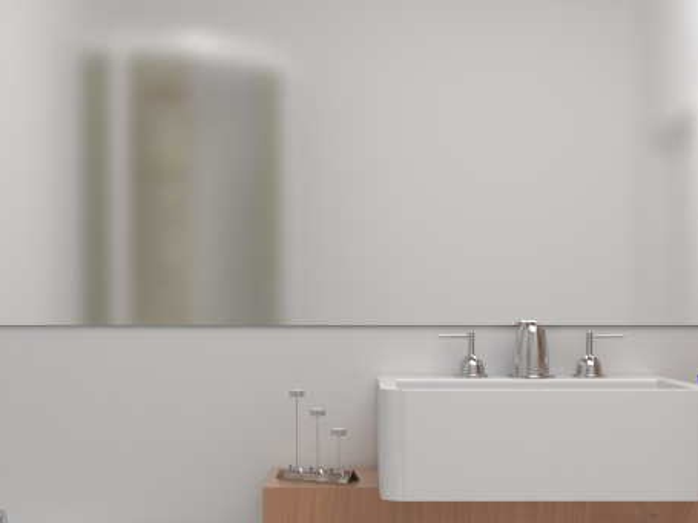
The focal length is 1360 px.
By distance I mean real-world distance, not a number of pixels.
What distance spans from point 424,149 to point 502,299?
395 mm

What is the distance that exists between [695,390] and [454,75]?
3.22 feet

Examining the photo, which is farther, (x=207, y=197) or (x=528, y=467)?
(x=207, y=197)

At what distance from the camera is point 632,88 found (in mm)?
3185

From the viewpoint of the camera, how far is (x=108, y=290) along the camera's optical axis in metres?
3.18

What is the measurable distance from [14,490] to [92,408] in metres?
0.27

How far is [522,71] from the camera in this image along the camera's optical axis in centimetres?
319

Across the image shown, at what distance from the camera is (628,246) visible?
3.17 m

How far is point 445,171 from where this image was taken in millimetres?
3182

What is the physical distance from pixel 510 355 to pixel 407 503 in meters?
0.53

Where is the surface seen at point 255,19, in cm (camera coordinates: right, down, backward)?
(-22, -56, -320)

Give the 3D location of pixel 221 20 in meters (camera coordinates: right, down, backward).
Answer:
(-0.30, -0.56, -3.20)

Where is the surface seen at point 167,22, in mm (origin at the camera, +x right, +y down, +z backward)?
(-420, -553, -3201)

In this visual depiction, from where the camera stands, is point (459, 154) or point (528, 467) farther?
point (459, 154)

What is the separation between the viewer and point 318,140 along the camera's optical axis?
3.19 m

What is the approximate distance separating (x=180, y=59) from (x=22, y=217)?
52 cm

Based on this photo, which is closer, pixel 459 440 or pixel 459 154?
pixel 459 440

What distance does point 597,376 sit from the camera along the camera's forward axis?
3065mm

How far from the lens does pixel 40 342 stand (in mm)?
3187

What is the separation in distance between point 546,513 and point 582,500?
0.20 m

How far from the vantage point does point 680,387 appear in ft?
9.23
